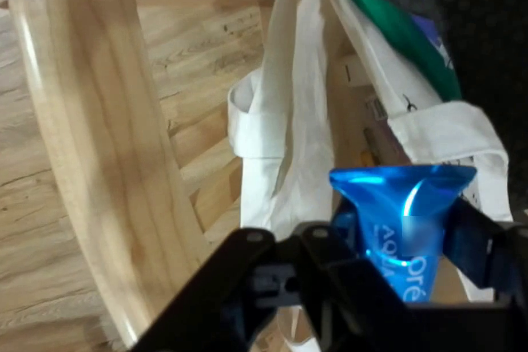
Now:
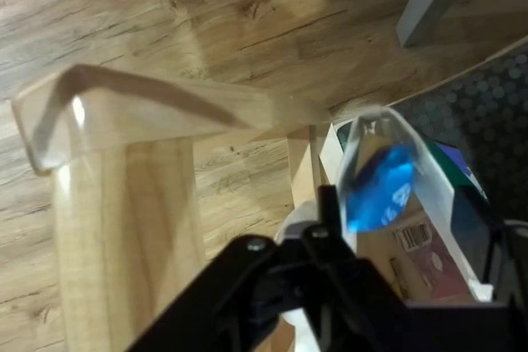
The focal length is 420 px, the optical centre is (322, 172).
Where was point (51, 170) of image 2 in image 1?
[8, 2]
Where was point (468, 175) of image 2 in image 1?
[437, 46]
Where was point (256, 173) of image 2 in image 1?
[251, 54]
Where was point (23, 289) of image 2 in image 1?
[43, 165]
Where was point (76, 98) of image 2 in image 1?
out of view
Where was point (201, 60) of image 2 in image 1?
out of view
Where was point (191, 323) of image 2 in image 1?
on the gripper
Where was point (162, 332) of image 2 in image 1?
on the gripper
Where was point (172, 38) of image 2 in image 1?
out of view
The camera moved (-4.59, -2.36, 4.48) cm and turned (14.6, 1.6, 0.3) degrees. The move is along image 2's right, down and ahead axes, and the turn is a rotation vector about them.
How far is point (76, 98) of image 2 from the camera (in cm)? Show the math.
Same point in image 1: out of view, so can't triangulate
Estimated depth ≈ 13.0 cm
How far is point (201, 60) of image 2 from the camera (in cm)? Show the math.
Same point in image 1: out of view, so can't triangulate
Estimated depth ≈ 100.4 cm
